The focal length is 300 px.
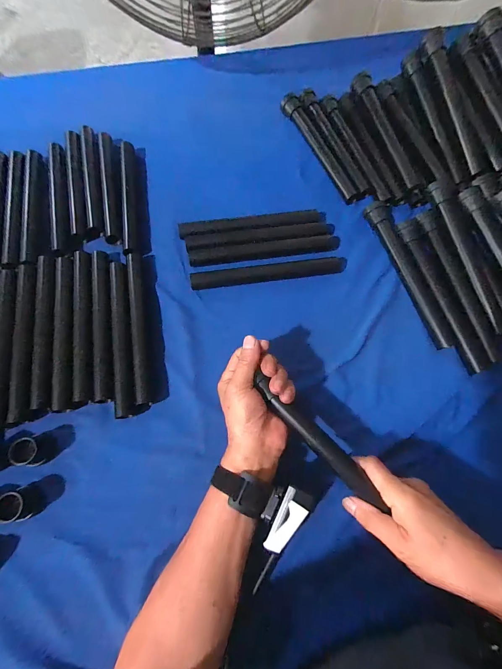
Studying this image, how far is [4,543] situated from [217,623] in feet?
0.797

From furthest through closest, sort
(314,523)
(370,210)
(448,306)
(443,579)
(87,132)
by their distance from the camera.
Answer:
(87,132), (370,210), (448,306), (314,523), (443,579)

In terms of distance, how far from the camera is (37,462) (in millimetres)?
356

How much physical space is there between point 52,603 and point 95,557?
0.185ft

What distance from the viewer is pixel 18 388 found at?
1.225 ft

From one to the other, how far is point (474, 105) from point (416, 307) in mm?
359

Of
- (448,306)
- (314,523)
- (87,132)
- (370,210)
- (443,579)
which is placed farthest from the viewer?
(87,132)

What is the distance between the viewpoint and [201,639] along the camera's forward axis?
0.853 ft

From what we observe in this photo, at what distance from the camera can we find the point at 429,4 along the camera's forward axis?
2.626 feet

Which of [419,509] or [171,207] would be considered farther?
[171,207]

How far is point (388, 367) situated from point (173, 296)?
324 mm

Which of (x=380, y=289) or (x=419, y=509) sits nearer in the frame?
(x=419, y=509)

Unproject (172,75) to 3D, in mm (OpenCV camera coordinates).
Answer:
(-171, -562, 651)

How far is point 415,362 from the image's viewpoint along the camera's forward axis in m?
0.418

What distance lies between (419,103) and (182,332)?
58.4 centimetres

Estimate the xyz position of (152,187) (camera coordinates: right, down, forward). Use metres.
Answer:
(-0.170, -0.253, 0.517)

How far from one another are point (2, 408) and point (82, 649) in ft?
0.893

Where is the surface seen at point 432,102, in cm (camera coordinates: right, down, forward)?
(31.1, -39.8, 51.4)

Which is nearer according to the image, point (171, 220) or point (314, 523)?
point (314, 523)

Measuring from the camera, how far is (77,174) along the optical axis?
0.508 metres

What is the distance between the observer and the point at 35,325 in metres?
0.404

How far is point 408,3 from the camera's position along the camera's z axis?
0.807 metres

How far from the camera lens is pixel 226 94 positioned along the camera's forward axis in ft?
1.999
